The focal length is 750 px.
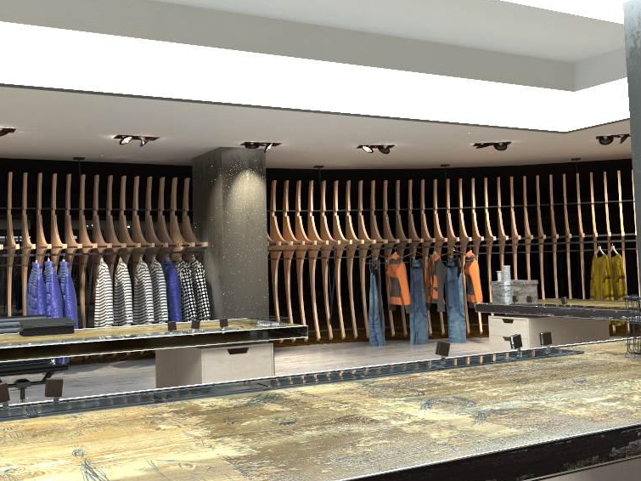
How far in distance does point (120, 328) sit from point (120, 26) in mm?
2634

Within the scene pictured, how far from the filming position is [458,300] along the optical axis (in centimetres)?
1123

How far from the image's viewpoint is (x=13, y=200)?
1575 cm

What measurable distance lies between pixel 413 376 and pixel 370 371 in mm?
190

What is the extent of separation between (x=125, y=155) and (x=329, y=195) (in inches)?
346

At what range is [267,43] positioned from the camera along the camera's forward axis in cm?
468

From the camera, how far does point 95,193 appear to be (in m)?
10.2

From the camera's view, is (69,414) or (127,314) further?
(127,314)

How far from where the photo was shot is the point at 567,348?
12.7 ft

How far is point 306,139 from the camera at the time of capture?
941 centimetres

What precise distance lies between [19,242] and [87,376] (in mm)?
8377

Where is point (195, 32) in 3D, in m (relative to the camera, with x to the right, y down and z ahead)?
(-0.75, -1.24, 4.45)

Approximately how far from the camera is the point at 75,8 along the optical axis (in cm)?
412

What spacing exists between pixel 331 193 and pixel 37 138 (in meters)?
9.81

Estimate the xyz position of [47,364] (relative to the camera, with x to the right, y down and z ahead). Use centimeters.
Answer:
(-224, 101, 623)

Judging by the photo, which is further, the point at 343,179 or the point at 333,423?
the point at 343,179

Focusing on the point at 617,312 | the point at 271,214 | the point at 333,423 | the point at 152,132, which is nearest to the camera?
the point at 333,423

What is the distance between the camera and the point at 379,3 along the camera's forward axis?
4494 millimetres

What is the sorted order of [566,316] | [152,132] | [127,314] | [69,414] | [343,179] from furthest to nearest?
[343,179]
[127,314]
[152,132]
[566,316]
[69,414]

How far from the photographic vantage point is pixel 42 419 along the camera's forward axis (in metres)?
2.42

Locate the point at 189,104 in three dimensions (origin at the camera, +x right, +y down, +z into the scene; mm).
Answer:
(-1259, -1305, 7205)

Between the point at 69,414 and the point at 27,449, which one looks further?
the point at 69,414

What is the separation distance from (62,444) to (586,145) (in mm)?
9791
